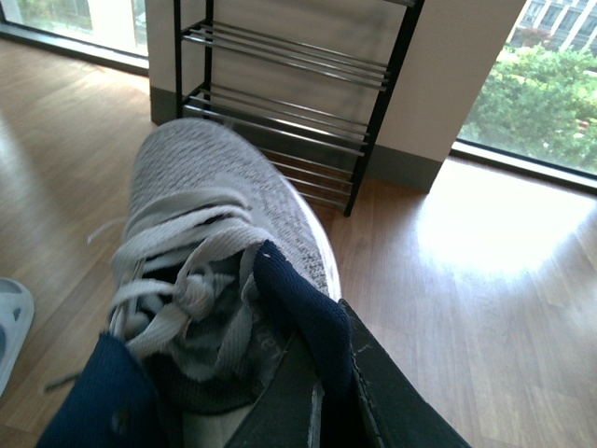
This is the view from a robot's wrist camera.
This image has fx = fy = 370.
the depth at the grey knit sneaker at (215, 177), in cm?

Approximately 16.1 centimetres.

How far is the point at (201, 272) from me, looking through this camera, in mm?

Depth: 113 millimetres.

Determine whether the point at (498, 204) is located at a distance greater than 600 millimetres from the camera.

yes

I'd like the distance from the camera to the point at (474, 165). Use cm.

It's roughly 141.9 centimetres from the lens.

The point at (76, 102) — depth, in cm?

The camera is 118.7 centimetres from the point at (76, 102).

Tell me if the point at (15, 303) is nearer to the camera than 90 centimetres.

yes

